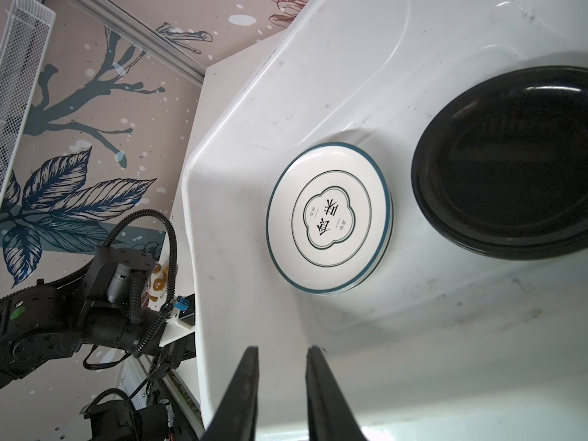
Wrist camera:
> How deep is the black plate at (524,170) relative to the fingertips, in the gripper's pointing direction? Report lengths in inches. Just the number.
5.5
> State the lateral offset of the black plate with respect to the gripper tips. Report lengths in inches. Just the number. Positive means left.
-8.2
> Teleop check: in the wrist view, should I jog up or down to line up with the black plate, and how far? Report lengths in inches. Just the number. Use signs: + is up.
1.0
